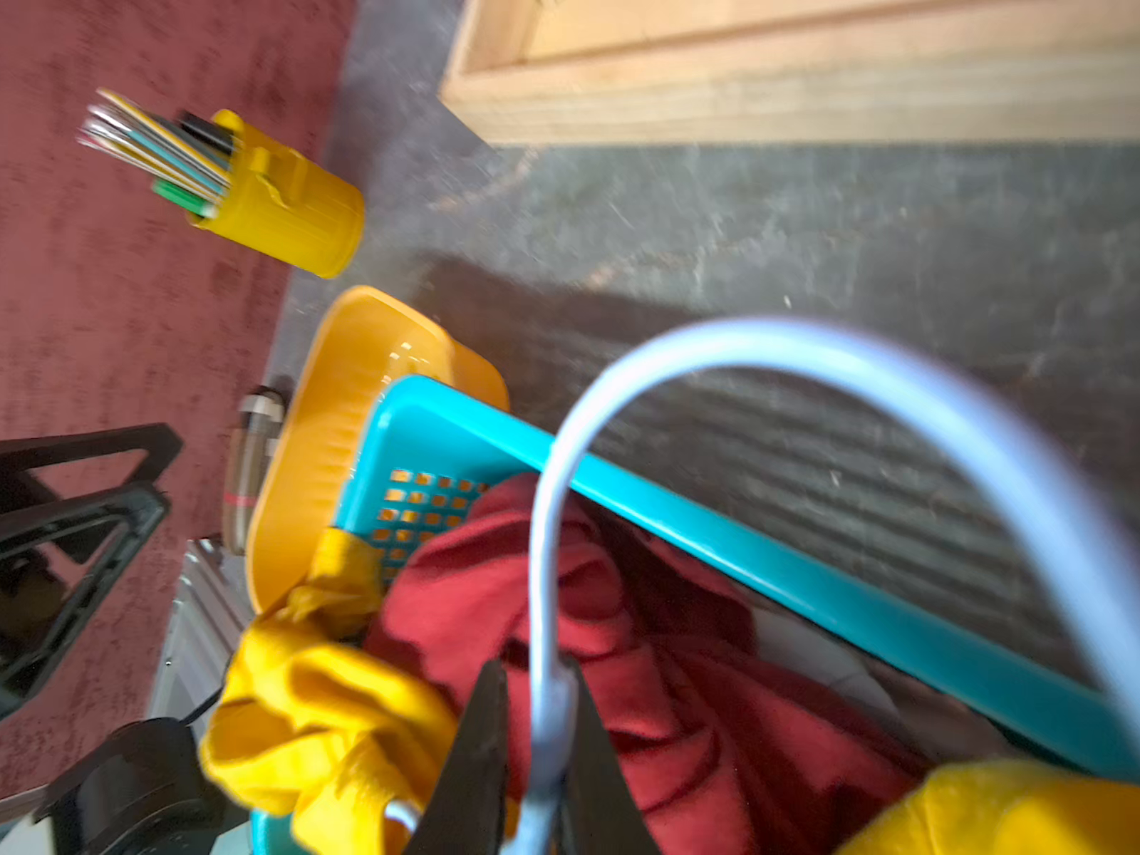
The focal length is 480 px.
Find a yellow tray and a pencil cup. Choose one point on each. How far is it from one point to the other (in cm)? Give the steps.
Yellow tray: at (377, 343), depth ~ 38.3 cm
Pencil cup: at (292, 211), depth ~ 41.5 cm
Gap across the image ~ 13.9 cm
Depth gap = 41.5 - 38.3 = 3.2 cm
Distance = sqrt(gap across the image**2 + depth gap**2) = sqrt(13.9**2 + 3.2**2) = 14.3 cm
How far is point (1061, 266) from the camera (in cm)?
17.8
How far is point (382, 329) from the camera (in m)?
0.373
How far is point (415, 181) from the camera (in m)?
0.421
